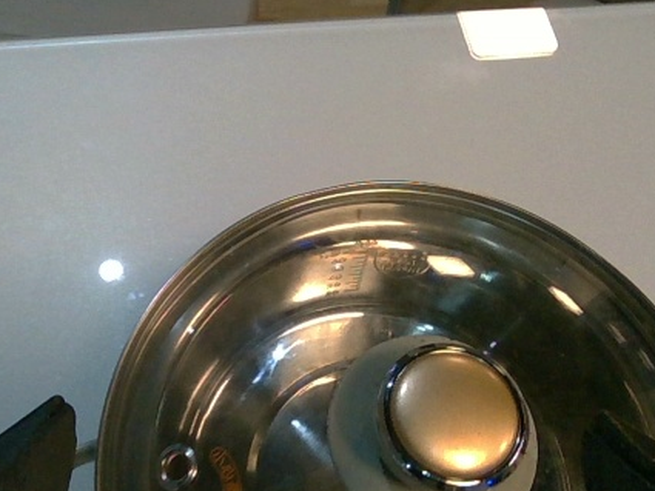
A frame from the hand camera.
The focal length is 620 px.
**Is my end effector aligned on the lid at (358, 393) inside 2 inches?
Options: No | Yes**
No

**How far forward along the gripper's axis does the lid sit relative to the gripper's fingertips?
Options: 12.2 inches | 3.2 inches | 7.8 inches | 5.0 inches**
3.2 inches

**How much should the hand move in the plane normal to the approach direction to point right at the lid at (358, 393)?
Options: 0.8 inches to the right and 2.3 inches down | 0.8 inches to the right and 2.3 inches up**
0.8 inches to the right and 2.3 inches down

